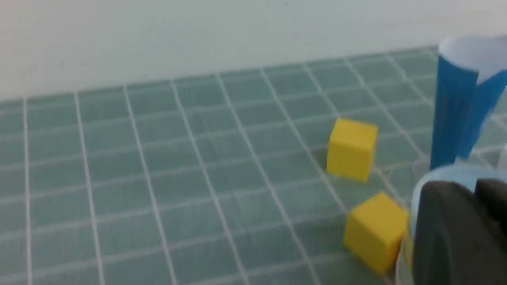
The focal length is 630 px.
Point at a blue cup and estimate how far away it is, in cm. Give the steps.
Position in the image: (475, 64)
Edge pixels: (471, 150), (480, 37)
Size in the image = sqrt((480 - 471)^2 + (150 - 37)^2) = 113 px
Actual size: about 9.5 cm
Depth = focal length * actual size / size in the image = 630 * 9.5 / 113 = 53.0 cm
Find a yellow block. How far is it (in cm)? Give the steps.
Position in the image: (376, 225)
Edge pixels: (357, 255), (399, 206)
Size in the image = sqrt((399 - 357)^2 + (255 - 206)^2) = 65 px
Actual size: about 4.9 cm
Depth = focal length * actual size / size in the image = 630 * 4.9 / 65 = 47.5 cm
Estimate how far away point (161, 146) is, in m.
0.583
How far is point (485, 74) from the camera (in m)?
0.478
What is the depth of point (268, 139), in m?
0.594
